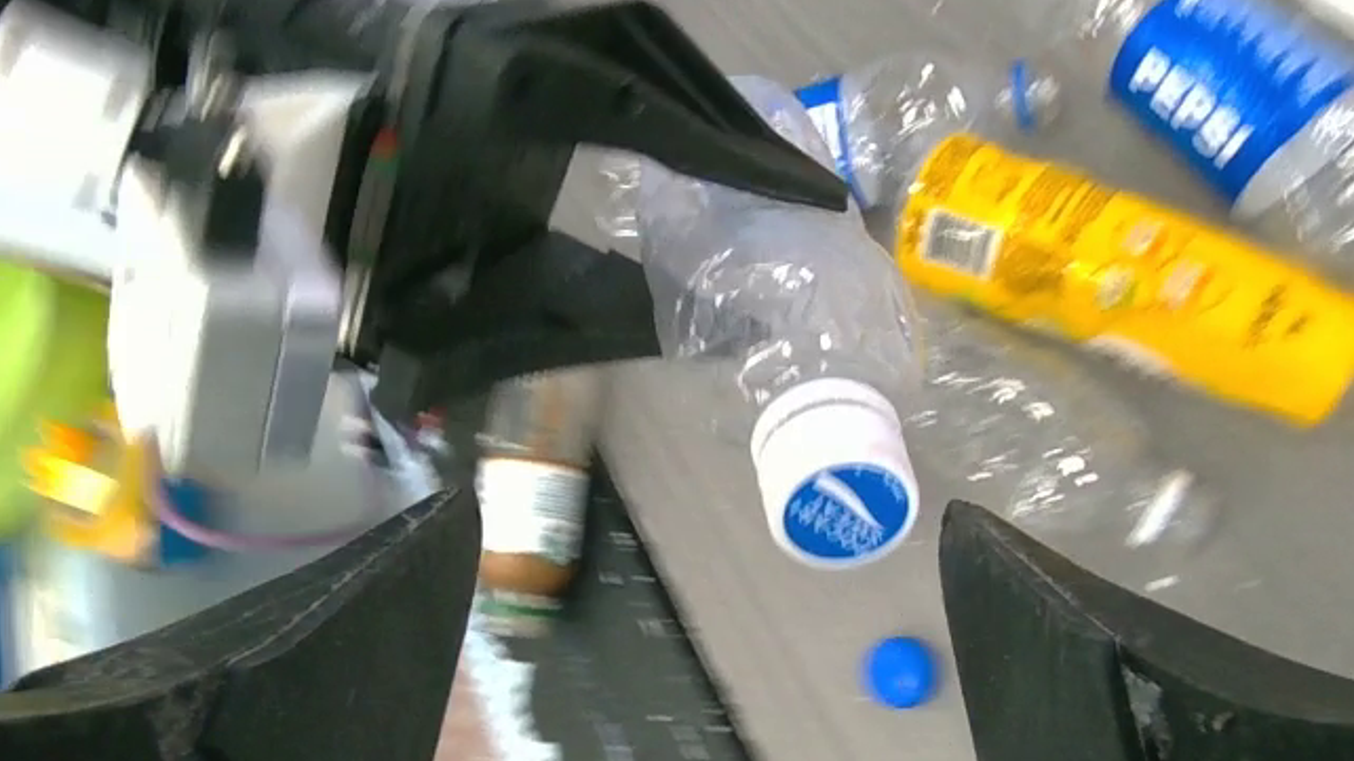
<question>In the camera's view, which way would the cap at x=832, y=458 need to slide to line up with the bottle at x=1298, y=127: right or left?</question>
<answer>Right.</answer>
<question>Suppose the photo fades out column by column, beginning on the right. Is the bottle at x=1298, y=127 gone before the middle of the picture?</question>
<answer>Yes.</answer>
